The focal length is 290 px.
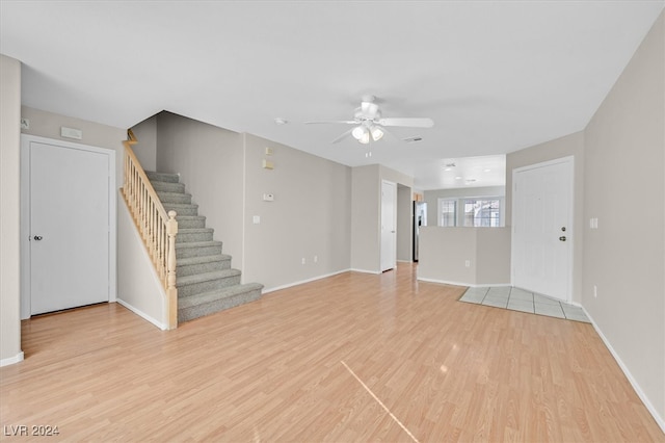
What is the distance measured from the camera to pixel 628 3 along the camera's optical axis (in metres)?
1.64

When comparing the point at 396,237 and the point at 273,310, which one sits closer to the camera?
the point at 273,310

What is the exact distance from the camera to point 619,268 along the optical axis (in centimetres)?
242

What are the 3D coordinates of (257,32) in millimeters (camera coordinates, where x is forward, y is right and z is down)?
(1940, -510, -1278)

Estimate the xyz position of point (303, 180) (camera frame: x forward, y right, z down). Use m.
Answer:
(5.29, -0.53, -0.76)

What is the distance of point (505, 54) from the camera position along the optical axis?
2.14 m

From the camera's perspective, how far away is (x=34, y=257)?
11.1 ft

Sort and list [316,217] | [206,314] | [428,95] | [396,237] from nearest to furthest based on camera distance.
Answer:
[428,95] < [206,314] < [316,217] < [396,237]

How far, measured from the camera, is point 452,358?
8.18ft

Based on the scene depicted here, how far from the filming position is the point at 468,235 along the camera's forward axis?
5.20 metres

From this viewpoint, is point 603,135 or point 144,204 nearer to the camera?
point 603,135

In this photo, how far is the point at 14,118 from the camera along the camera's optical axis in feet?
7.58

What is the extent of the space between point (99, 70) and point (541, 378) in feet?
14.4

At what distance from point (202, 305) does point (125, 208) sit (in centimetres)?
176

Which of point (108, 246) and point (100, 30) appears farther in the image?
point (108, 246)

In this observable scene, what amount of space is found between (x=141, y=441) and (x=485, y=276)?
5.15 meters

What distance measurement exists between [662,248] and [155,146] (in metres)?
6.95

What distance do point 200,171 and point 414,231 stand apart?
18.5 feet

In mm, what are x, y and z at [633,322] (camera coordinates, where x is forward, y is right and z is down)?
(2137, 2244, 756)

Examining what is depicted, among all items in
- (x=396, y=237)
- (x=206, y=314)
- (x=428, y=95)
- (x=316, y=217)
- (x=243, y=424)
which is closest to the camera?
(x=243, y=424)

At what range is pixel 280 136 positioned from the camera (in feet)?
14.4

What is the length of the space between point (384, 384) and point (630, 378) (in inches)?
71.8

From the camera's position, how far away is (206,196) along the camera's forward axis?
4.79 m
